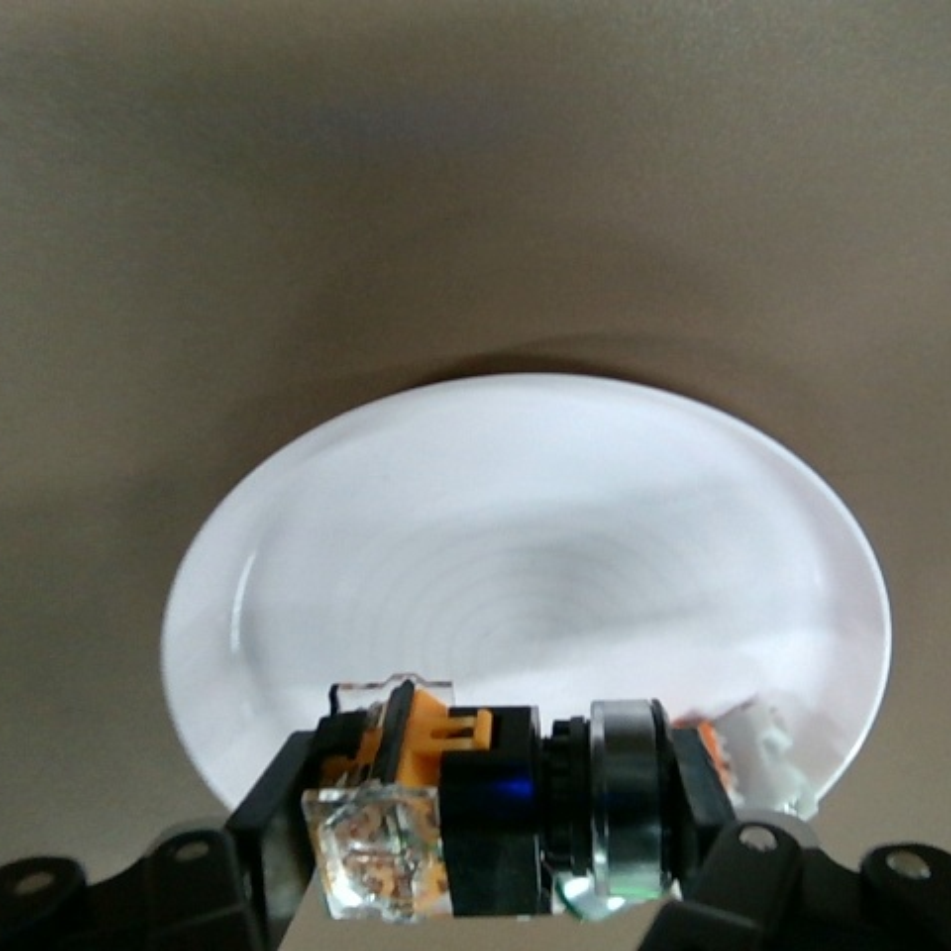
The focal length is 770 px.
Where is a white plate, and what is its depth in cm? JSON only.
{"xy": [555, 543], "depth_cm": 19.3}
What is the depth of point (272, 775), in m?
0.14
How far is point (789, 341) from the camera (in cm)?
17.2
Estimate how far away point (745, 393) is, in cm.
17.8
